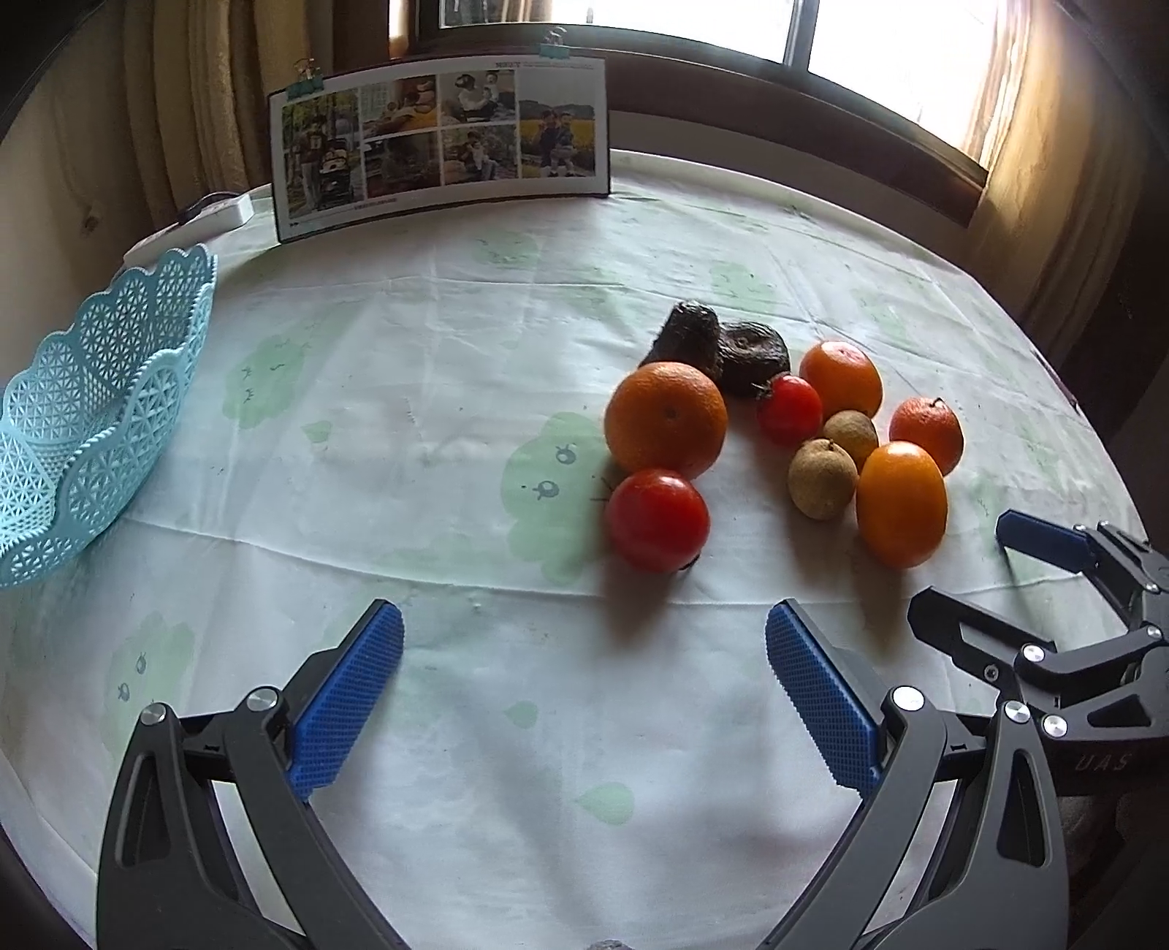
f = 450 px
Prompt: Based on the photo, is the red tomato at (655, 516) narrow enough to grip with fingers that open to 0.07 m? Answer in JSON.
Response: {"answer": true}

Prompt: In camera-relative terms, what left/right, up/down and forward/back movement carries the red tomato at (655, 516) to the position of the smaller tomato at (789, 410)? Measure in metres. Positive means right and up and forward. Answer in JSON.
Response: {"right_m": 0.059, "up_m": 0.036, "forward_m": 0.039}

